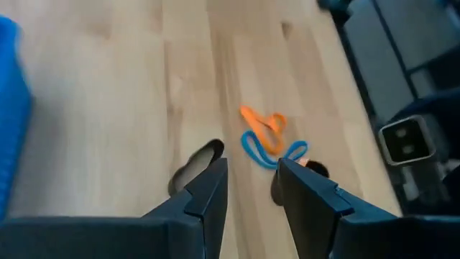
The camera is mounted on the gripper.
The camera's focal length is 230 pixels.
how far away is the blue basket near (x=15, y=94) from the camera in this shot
0.141 m.
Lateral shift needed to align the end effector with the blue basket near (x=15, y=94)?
0.143 m left.
